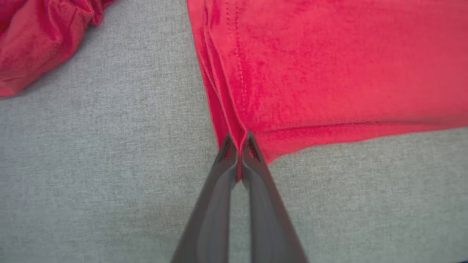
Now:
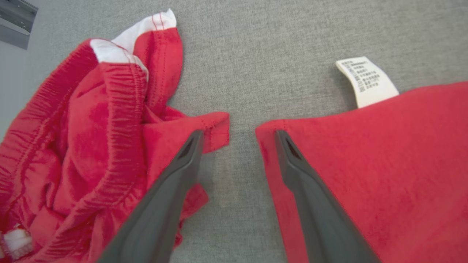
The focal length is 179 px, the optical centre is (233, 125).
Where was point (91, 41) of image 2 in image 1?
out of view
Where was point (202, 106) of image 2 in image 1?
out of view
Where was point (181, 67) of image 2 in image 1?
out of view
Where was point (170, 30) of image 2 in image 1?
out of view
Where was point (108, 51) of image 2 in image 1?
out of view
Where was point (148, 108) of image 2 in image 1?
out of view
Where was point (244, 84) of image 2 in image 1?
out of view
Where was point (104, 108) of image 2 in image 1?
out of view
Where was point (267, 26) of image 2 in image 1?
out of view
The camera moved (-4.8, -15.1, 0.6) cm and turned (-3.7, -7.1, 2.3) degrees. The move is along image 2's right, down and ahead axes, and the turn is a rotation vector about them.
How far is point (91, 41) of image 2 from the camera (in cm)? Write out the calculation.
Match in image 1: out of view, so can't triangulate
Depth by eye ≈ 10.0 cm
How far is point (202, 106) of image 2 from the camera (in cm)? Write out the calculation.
Match in image 1: out of view, so can't triangulate
Depth by eye ≈ 13.2 cm
